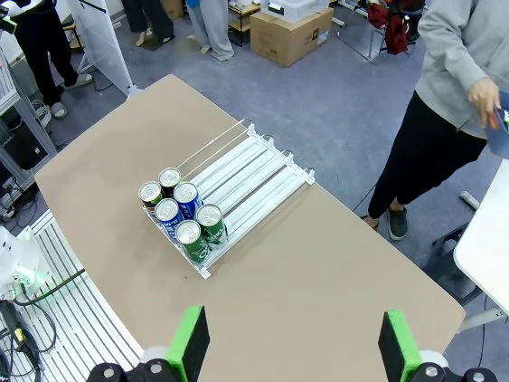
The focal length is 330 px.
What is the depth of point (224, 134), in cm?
90.4
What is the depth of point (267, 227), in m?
0.786
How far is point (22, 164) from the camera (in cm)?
153.7
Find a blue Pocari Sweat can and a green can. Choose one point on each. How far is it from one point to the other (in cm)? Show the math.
Blue Pocari Sweat can: pixel (167, 213), depth ≈ 63.2 cm
Green can: pixel (187, 233), depth ≈ 61.7 cm
Gap across the image ≈ 6.2 cm
Depth gap = 63.2 − 61.7 = 1.5 cm
Total distance = √(gap across the image² + depth gap²) = √(6.2² + 1.5²) = 6.4 cm
